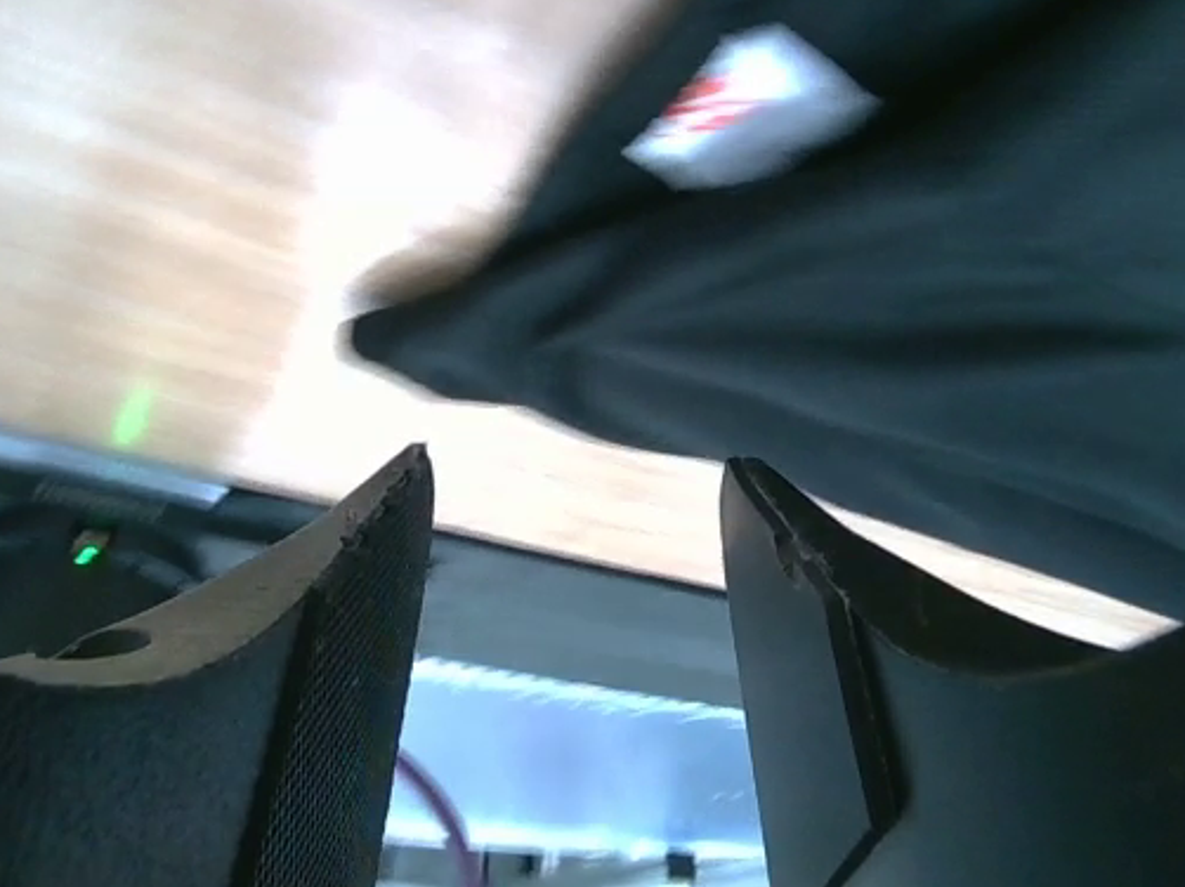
Operator: Would someone who claims the dark cloth at (1035, 322) lies left of the image centre be mistaken?
Robot: Yes
Operator: If the robot kept only the right half of the image, would the part of the dark cloth at (1035, 322) still be visible?
Robot: Yes
